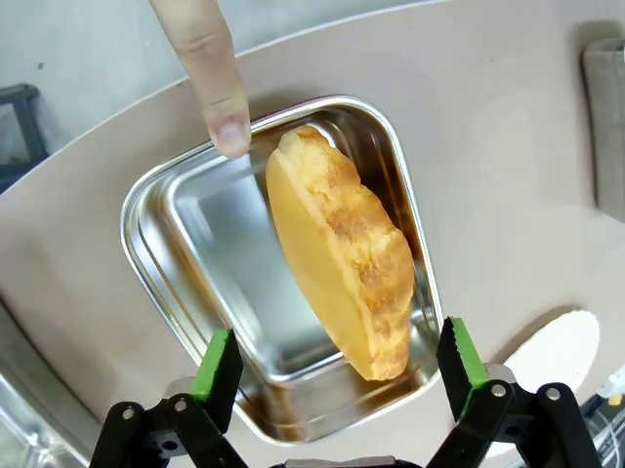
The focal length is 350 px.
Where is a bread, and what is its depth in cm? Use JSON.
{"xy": [348, 255], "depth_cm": 14.7}
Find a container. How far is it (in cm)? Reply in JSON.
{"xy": [200, 241], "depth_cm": 19.1}
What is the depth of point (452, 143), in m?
0.213
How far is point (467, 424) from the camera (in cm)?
7.8
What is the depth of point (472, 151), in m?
0.218
